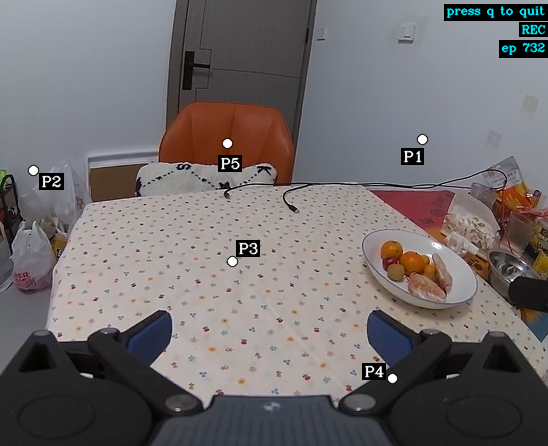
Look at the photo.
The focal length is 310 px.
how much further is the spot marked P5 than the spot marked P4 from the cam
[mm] 1046
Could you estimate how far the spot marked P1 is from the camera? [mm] 1163
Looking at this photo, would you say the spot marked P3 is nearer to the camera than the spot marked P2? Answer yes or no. yes
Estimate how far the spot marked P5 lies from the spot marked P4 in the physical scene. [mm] 1118
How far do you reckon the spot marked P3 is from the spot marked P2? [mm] 1735
